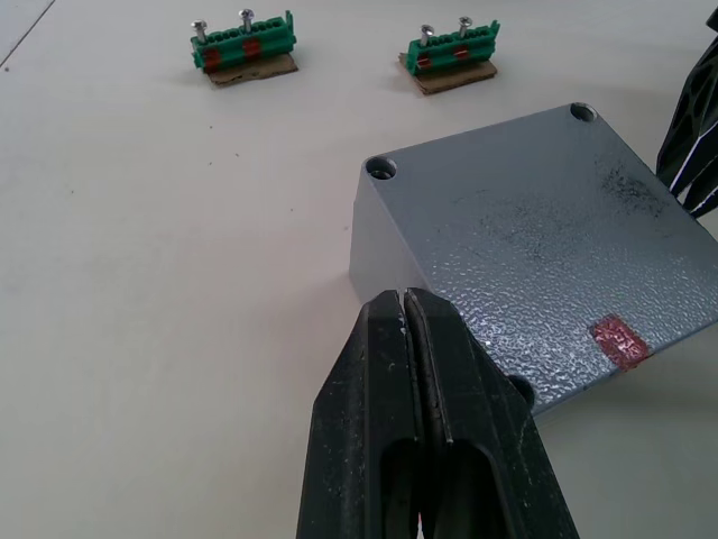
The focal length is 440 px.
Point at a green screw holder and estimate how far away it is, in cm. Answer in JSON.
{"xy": [444, 51], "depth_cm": 21.0}
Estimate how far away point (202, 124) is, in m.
0.194
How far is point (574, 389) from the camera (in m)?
0.096
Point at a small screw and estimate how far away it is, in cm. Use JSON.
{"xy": [465, 21], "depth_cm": 20.4}
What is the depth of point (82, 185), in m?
0.172
